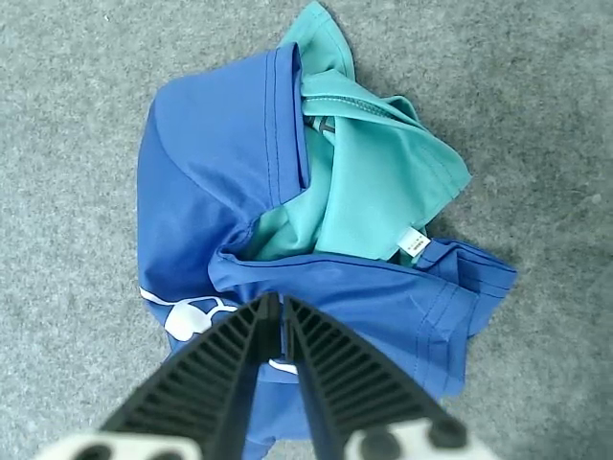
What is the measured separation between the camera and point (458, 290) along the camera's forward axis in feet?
0.787

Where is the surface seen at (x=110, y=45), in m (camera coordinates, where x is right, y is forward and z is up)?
(-0.153, 0.343, 0.147)

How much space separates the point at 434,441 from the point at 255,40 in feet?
0.985

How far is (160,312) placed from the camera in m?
0.264

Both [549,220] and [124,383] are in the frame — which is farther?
[124,383]

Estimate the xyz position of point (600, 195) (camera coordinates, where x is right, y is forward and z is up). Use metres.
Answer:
(0.174, 0.255, 0.021)

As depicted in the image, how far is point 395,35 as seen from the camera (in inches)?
11.34

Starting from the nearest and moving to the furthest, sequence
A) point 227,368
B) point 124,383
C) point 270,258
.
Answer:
point 227,368 → point 270,258 → point 124,383

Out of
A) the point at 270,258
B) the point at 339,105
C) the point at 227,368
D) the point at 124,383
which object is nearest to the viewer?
the point at 227,368

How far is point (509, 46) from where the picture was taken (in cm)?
27.1

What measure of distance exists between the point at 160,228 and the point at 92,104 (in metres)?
0.157

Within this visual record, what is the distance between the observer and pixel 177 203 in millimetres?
252

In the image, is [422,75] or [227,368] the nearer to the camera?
[227,368]

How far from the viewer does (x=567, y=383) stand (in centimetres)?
25.5

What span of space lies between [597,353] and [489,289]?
7.5cm

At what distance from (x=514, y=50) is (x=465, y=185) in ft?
0.314

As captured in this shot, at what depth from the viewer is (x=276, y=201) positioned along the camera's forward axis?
246 millimetres

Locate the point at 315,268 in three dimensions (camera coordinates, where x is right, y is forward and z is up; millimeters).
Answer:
(6, 246, -21)

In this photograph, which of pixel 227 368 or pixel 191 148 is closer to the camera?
pixel 227 368

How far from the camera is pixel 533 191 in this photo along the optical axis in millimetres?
264

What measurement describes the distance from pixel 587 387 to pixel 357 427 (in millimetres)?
237

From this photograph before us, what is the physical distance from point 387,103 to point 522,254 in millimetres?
124

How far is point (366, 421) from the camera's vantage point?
8.3 centimetres
